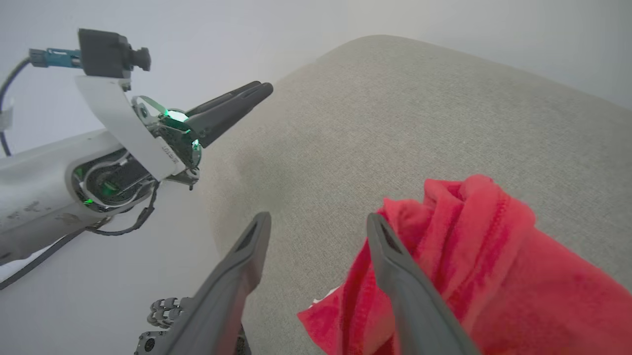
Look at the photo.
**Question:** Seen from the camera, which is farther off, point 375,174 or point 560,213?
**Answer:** Looks like point 375,174.

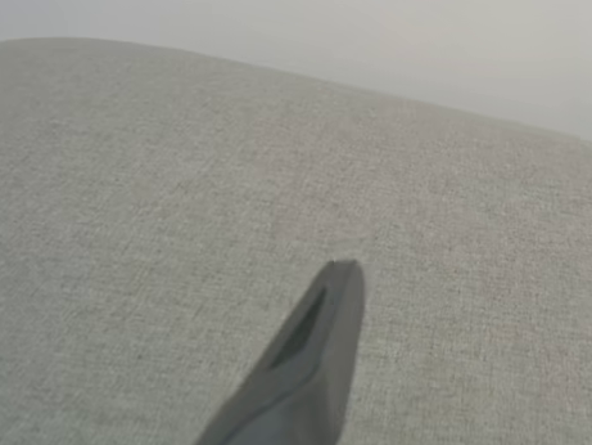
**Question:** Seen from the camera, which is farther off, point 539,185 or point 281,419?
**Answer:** Looks like point 539,185.

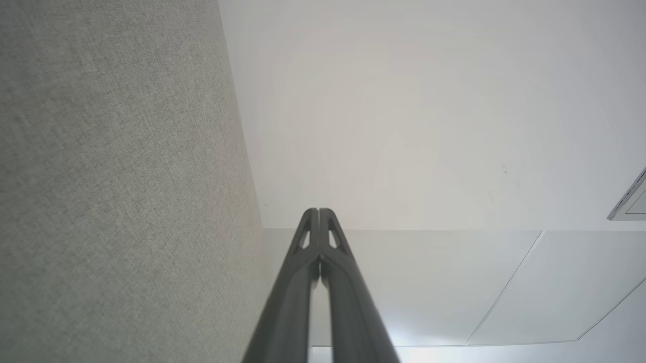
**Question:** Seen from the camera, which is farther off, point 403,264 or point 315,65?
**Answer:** Looks like point 403,264.

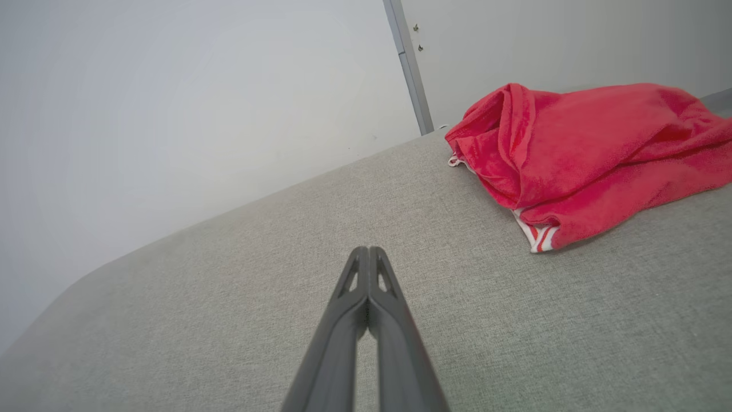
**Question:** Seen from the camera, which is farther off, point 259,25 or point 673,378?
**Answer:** Looks like point 259,25.

